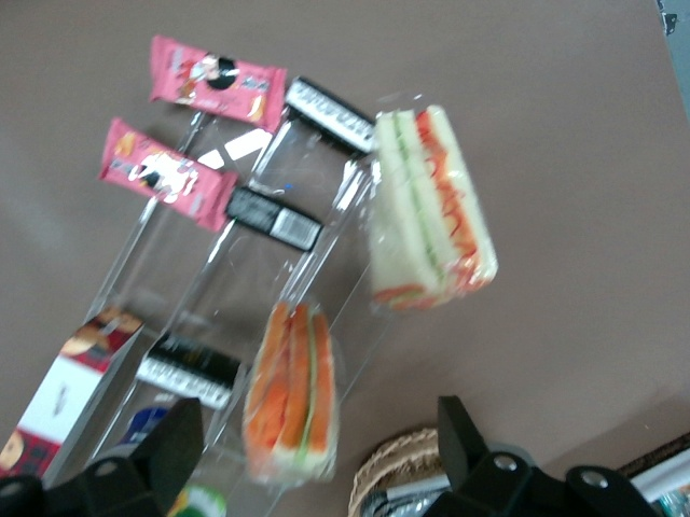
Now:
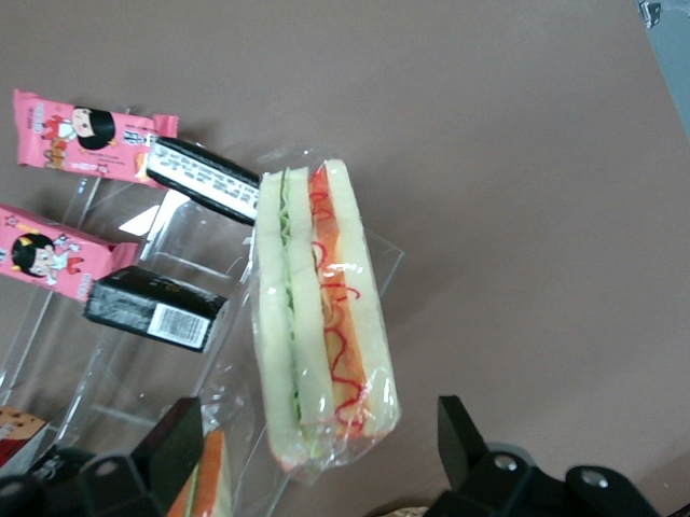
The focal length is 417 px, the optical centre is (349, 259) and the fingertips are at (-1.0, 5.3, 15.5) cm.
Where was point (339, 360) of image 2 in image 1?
[456, 233]
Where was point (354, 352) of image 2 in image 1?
[466, 228]
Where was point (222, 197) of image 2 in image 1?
[341, 129]
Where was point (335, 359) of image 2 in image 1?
[453, 231]
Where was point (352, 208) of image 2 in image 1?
[453, 138]
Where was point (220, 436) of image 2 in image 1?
[323, 319]
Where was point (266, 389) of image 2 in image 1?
[408, 244]
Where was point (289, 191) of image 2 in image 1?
[402, 125]
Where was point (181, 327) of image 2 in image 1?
[297, 231]
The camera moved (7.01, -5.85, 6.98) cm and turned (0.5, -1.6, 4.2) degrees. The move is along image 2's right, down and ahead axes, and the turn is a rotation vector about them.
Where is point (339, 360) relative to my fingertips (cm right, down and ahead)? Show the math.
In image 1: (456, 233)
Lens distortion: small
Corrected for the turn = (456, 233) rotated by (-0.5, 1.6, -4.2) degrees = (466, 228)
Parallax in y = 228 - 360 = -132 px
Pixels from centre = 228 - 259 = -31 px
Depth = (focal length × move down - pixels from centre × move ahead) / parallax = (417 × (-5.85) - (-31) × 6.98) / (-132) = (-2439.45 - (-216.38)) / (-132) = -2223.07 / (-132) = 16.8 cm
Right of the camera = (x - centre x) × depth / focal length = (339 - 349) × 16.8 / 417 = -0.4 cm
Down from the camera = (y - centre y) × depth / focal length = (360 - 259) × 16.8 / 417 = 4.1 cm
Offset = (right, down, depth) - fingertips = (-0.4, 4.1, 16.8) - (-1.0, 5.3, 15.5) = (0.6, -1.2, 1.3) cm
Between the fingers? maybe
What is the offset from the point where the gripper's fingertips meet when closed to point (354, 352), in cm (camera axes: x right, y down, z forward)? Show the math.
In image 1: (466, 228)
Lens distortion: small
Corrected for the turn = (466, 228) rotated by (-0.5, 1.6, -4.2) degrees = (476, 222)
Parallax in y = 222 - 352 = -130 px
Pixels from centre = 222 - 259 = -37 px
Depth = (focal length × move down - pixels from centre × move ahead) / parallax = (417 × (-5.85) - (-37) × 6.98) / (-130) = (-2439.45 - (-258.26)) / (-130) = -2181.19 / (-130) = 16.8 cm
Right of the camera = (x - centre x) × depth / focal length = (354 - 349) × 16.8 / 417 = 0.2 cm
Down from the camera = (y - centre y) × depth / focal length = (352 - 259) × 16.8 / 417 = 3.7 cm
Offset = (right, down, depth) - fingertips = (0.2, 3.7, 16.8) - (-1.0, 5.3, 15.5) = (1.2, -1.6, 1.3) cm
Between the fingers? no
